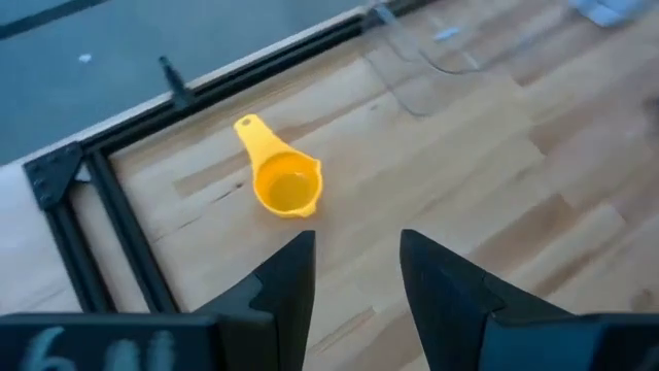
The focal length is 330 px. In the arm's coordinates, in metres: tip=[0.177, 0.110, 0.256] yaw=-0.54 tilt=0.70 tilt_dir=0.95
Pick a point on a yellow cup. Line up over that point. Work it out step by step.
Yellow cup: at (285, 186)
Where the gripper would land: (325, 291)
Gap right in the image: about -0.047 m
Gap up in the image: about 0.119 m
Image right, in the arm's axes = (cos(yaw), sin(yaw)) = (cos(-0.54), sin(-0.54)) = (0.858, -0.514)
Image up, in the arm's axes = (-sin(yaw), cos(yaw)) = (0.514, 0.858)
Move = gap right * image right + gap up * image up = -0.047 * (0.858, -0.514) + 0.119 * (0.514, 0.858) = (0.021, 0.126) m
New position = tip + move = (0.177, 0.110) + (0.021, 0.126) = (0.198, 0.236) m
Length of the move = sqrt(0.021^2 + 0.126^2) = 0.128 m
Lined up already (within 0.02 m)? 0.128 >= 0.02, so no
